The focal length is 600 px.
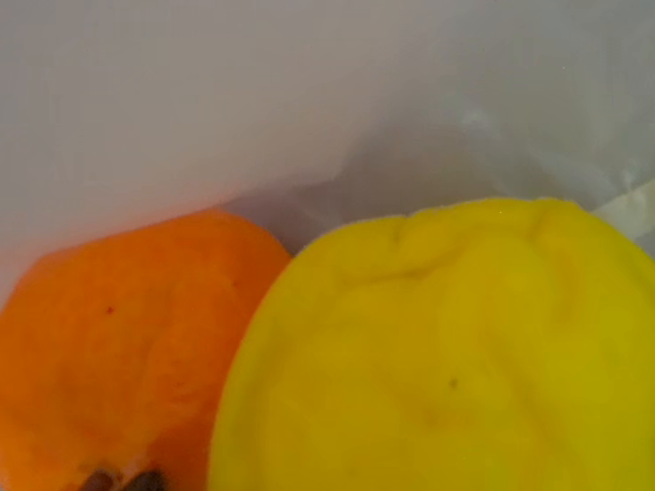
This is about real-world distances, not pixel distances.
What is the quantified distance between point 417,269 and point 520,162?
0.041 m

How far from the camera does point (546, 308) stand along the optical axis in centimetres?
8.2

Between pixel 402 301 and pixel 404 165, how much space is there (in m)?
0.045

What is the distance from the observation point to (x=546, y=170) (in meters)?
0.114

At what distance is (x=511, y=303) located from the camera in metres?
0.083

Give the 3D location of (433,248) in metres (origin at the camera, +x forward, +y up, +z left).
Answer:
(0.091, 0.000, -0.017)

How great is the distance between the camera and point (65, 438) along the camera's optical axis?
119 mm

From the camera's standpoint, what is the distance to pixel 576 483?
0.078 metres

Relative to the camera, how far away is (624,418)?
7.9cm

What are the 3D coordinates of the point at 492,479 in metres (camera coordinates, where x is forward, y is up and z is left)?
(0.080, -0.028, -0.022)

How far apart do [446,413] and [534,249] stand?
0.081ft

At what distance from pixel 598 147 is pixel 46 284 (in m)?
0.106

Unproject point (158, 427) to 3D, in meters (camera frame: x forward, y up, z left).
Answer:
(0.111, -0.027, 0.026)

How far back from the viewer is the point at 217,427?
0.321 ft

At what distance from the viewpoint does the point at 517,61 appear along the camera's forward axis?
0.369 ft

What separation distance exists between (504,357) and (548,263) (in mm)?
14

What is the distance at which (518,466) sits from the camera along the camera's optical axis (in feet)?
0.261
